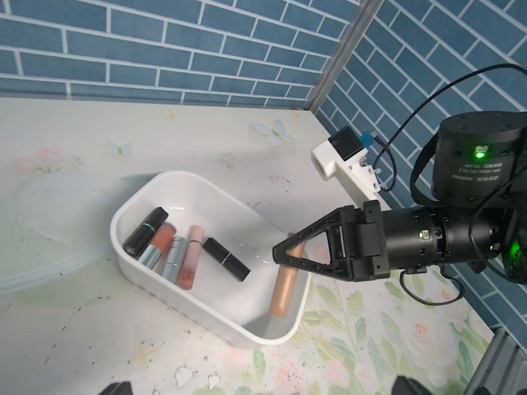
Do we move right or left to line up with the storage box at (200, 306)? Tell me briefly.
Answer: To reach the storage box at (200, 306), the hand has to go left.
